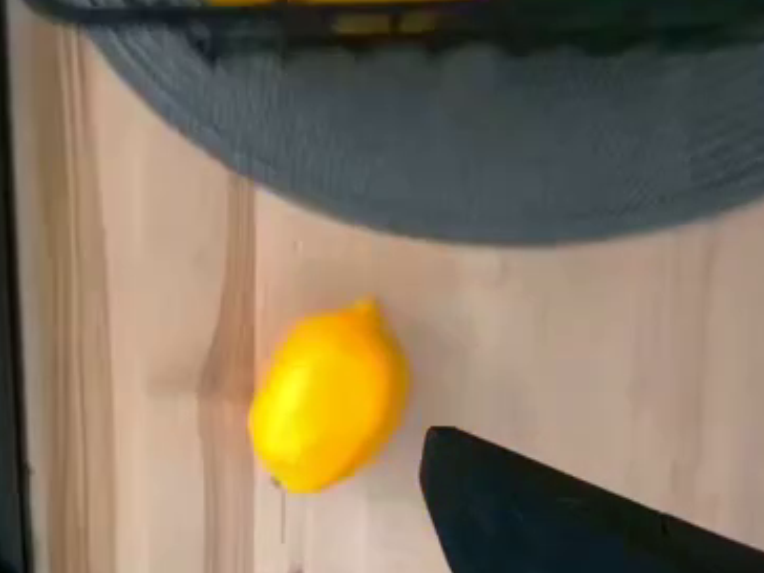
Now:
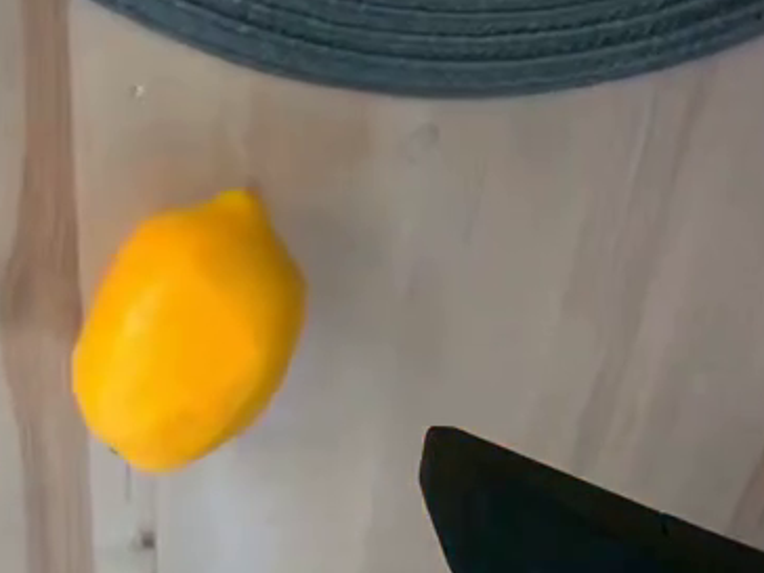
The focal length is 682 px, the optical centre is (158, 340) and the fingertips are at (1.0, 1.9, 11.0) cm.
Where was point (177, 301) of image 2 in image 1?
[321, 364]
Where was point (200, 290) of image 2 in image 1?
[337, 357]
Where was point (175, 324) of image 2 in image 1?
[319, 378]
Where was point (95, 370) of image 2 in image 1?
[264, 412]
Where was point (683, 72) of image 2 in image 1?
[695, 228]
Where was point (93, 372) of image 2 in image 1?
[262, 414]
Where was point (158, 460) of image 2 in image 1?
[304, 480]
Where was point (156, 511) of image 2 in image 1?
[304, 553]
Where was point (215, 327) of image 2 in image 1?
[346, 382]
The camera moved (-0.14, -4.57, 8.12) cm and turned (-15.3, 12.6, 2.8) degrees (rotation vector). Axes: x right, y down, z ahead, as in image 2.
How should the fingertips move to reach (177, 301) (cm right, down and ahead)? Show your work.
Match in image 1: (321, 364)
Lens distortion: small
With the camera's turn undone = (321, 364) rotated by (15.3, -12.6, -2.8) degrees = (166, 176)
Disparity in y = 176 − 301 = -125 px
Pixels from centre = 176 − 340 = -164 px
Depth = (focal length × move down − pixels from centre × move ahead) / disparity = (682 × (-4.57) − (-164) × 8.12) / (-125) = (-3116.74 − (-1331.68)) / (-125) = -1785.06 / (-125) = 14.3 cm
Right of the camera = (x − centre x) × depth / focal length = (177 − 158) × 14.3 / 682 = 0.4 cm
Down from the camera = (y − centre y) × depth / focal length = (301 − 340) × 14.3 / 682 = -0.8 cm
From the fingertips = (right, down, depth) − fingertips = (0.4, -0.8, 14.3) − (1.0, 1.9, 11.0) = (-0.6, -2.7, 3.3) cm
Between the fingers? no
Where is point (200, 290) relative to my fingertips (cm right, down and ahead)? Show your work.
Match in image 1: (337, 357)
Lens distortion: small
With the camera's turn undone = (337, 357) rotated by (15.3, -12.6, -2.8) degrees = (181, 168)
Disparity in y = 168 − 290 = -122 px
Pixels from centre = 168 − 340 = -172 px
Depth = (focal length × move down − pixels from centre × move ahead) / disparity = (682 × (-4.57) − (-172) × 8.12) / (-122) = (-3116.74 − (-1396.64)) / (-122) = -1720.1 / (-122) = 14.1 cm
Right of the camera = (x − centre x) × depth / focal length = (200 − 158) × 14.1 / 682 = 0.9 cm
Down from the camera = (y − centre y) × depth / focal length = (290 − 340) × 14.1 / 682 = -1.0 cm
From the fingertips = (right, down, depth) − fingertips = (0.9, -1.0, 14.1) − (1.0, 1.9, 11.0) = (-0.1, -2.9, 3.1) cm
Between the fingers? no
